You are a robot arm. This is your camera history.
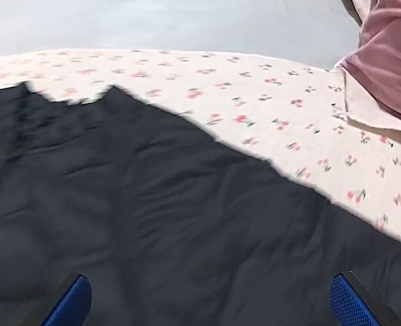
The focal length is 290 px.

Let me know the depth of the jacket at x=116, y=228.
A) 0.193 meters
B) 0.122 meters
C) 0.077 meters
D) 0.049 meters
A
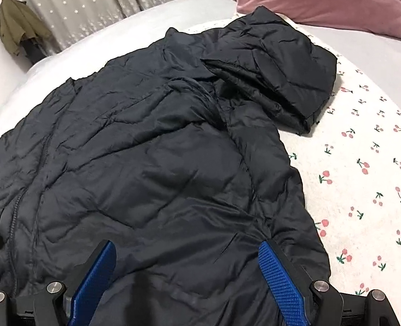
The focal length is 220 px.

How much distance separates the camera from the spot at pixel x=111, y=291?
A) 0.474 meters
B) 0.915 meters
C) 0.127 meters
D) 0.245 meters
C
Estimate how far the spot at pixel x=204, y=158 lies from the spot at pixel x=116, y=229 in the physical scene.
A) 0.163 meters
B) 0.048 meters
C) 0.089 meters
C
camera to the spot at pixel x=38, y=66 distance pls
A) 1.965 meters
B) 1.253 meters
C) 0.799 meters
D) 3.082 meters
B
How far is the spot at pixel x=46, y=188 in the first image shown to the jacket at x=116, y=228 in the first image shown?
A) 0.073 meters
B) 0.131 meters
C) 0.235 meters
A
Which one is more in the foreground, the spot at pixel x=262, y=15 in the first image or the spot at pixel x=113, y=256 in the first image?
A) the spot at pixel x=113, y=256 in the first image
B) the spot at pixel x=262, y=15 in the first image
A
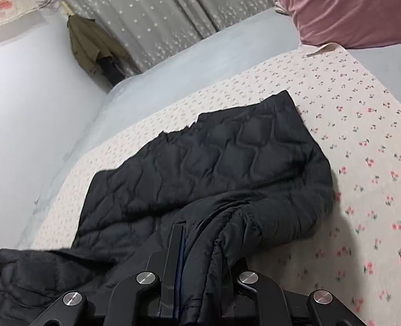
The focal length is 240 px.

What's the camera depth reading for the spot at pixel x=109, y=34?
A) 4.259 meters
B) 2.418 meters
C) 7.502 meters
B
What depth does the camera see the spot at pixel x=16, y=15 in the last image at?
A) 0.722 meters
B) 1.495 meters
B
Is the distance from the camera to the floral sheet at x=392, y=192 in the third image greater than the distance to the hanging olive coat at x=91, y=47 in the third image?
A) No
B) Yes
A
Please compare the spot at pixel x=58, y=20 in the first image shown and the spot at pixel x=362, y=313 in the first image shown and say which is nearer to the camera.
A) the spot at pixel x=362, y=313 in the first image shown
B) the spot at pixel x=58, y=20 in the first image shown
A
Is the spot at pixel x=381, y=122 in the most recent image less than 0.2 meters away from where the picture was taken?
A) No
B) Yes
A
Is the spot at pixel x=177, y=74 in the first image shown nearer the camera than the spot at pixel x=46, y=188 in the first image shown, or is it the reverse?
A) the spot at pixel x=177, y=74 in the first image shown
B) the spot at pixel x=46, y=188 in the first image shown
B
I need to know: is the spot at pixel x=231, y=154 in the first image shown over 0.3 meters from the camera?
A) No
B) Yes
A
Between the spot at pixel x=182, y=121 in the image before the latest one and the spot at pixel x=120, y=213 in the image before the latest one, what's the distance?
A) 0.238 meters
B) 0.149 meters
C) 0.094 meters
C
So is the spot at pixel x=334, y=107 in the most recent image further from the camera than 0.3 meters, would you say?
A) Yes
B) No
A
